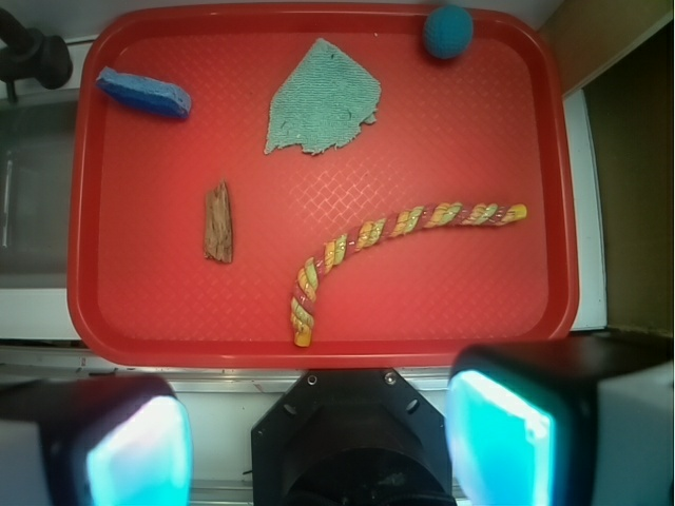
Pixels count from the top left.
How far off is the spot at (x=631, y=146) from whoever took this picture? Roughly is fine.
about 27 cm
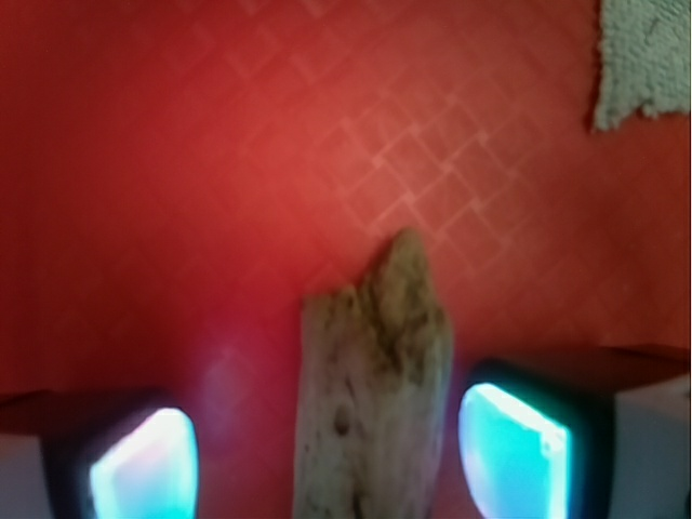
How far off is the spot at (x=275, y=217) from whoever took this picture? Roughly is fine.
about 6 cm
